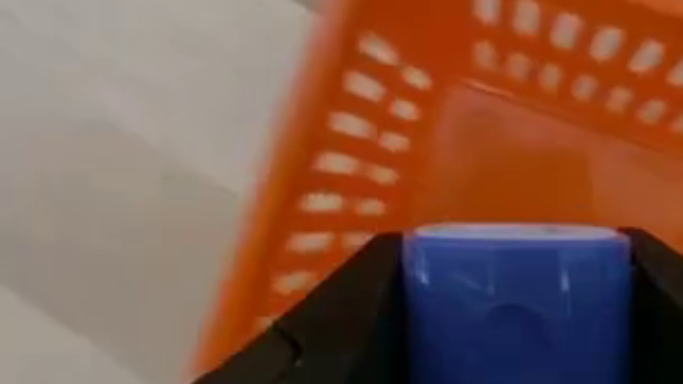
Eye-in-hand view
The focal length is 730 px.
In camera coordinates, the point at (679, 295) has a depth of 3.1 inches.
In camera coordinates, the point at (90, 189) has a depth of 7.1 inches.
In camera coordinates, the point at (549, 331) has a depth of 3.2 inches.
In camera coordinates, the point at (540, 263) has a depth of 3.2 inches.
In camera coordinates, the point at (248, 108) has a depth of 6.8 inches.
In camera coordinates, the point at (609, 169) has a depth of 6.0 inches.
